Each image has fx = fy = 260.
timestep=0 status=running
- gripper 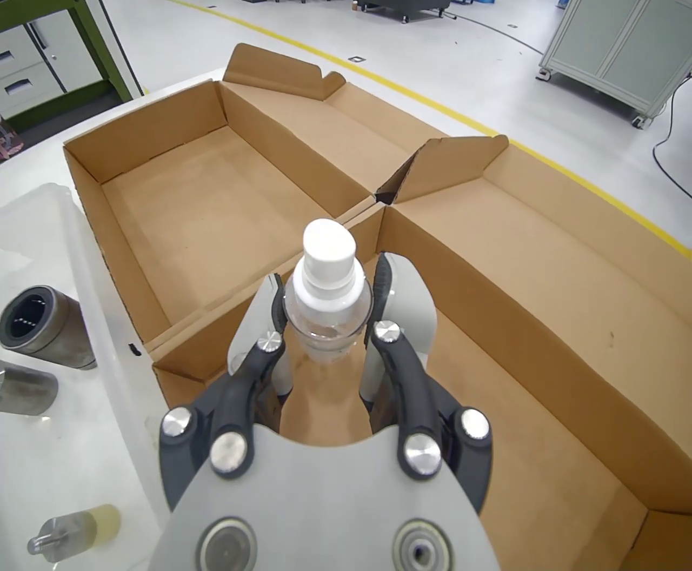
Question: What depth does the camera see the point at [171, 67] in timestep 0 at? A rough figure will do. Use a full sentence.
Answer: The distance from the camera to the point at [171, 67] in timestep 0 comes out to 2.0 m.

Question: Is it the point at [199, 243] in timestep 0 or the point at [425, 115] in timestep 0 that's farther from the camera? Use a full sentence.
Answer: Of the point at [199, 243] in timestep 0 and the point at [425, 115] in timestep 0, the camera is farther from the point at [425, 115] in timestep 0.

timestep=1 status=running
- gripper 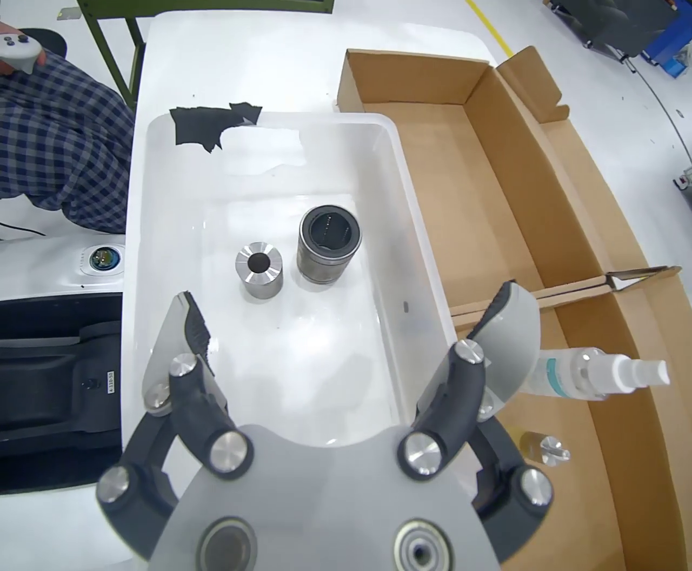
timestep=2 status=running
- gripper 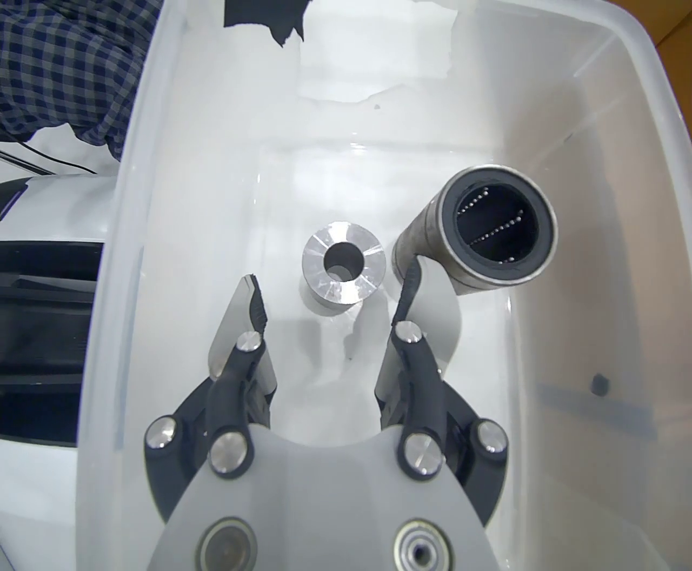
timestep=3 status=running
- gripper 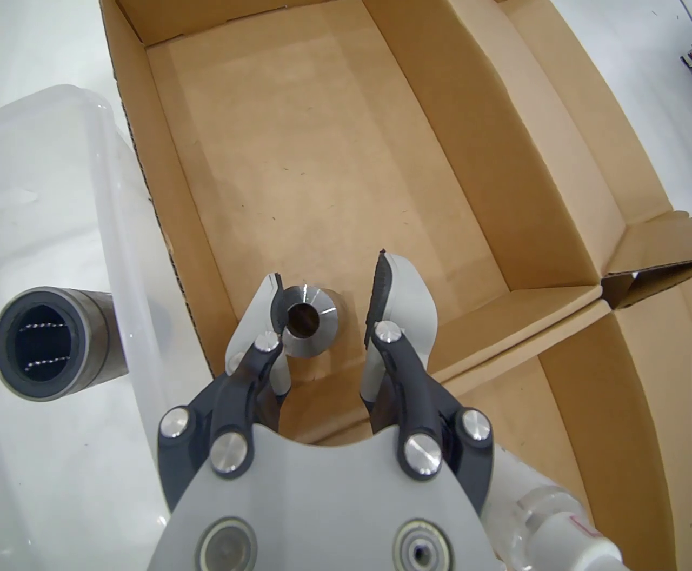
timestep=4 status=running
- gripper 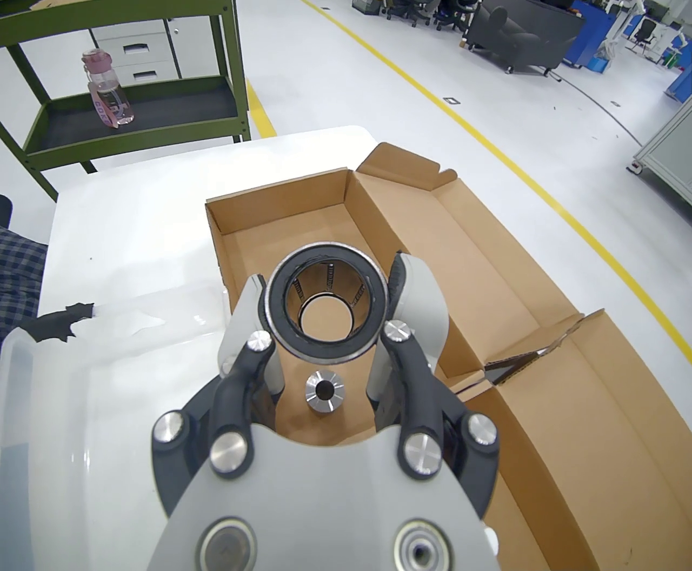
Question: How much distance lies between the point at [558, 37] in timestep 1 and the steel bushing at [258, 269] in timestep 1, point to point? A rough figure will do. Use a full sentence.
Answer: The estimated distance from the steel bushing at [258, 269] in timestep 1 to the point at [558, 37] in timestep 1 is 3.5 m.

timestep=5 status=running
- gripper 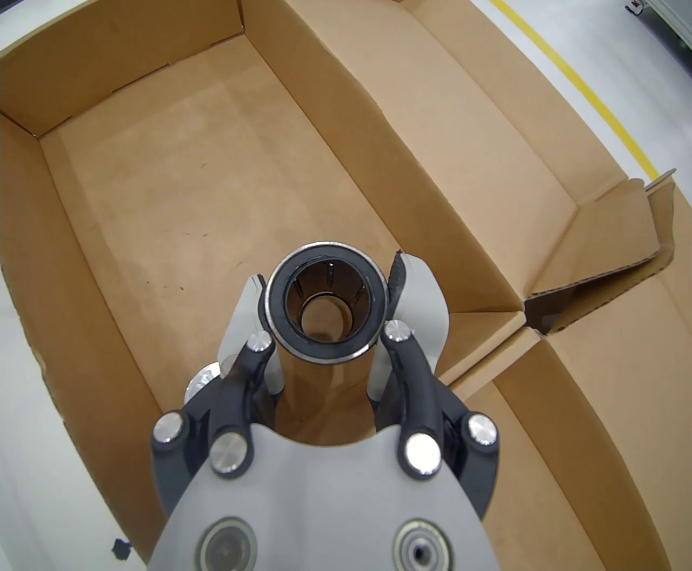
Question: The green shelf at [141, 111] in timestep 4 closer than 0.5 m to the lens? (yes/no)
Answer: No

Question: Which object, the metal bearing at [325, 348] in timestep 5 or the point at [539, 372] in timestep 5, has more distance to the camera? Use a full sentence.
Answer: Between the metal bearing at [325, 348] in timestep 5 and the point at [539, 372] in timestep 5, the one lying at greater depth is the point at [539, 372] in timestep 5.

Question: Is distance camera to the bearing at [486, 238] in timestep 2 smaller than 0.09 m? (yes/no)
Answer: No

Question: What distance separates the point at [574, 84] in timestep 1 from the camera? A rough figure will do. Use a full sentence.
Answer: The depth of the point at [574, 84] in timestep 1 is 1.8 m.

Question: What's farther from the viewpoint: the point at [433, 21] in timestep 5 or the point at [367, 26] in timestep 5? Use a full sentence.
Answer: Depth comparison of the point at [433, 21] in timestep 5 and the point at [367, 26] in timestep 5: the farther is the point at [433, 21] in timestep 5.

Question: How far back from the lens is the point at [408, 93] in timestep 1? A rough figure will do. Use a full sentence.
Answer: The point at [408, 93] in timestep 1 sits 0.3 m from the camera.

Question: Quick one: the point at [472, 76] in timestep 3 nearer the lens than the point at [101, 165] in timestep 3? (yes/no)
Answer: No

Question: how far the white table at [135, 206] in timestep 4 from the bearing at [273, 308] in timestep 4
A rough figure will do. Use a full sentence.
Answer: The real-world distance between the white table at [135, 206] in timestep 4 and the bearing at [273, 308] in timestep 4 is approximately 0.4 m.

